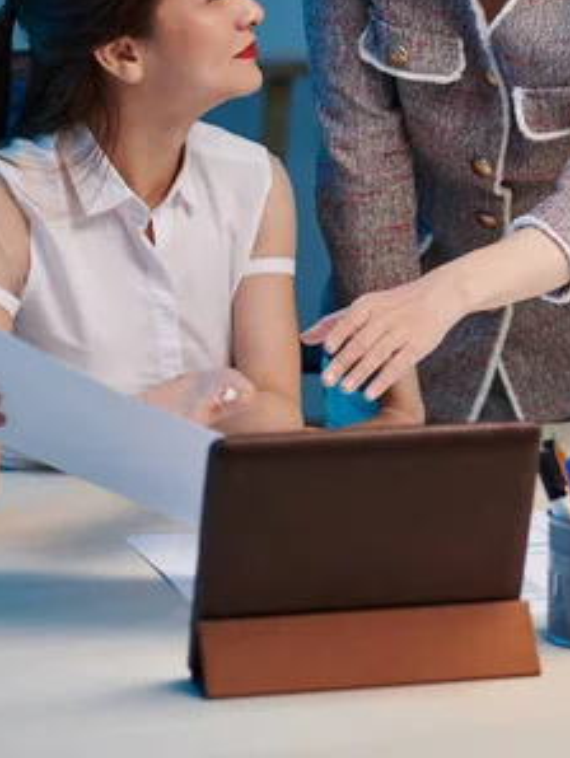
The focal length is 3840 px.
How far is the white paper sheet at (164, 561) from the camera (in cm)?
328.3
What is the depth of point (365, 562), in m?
2.969
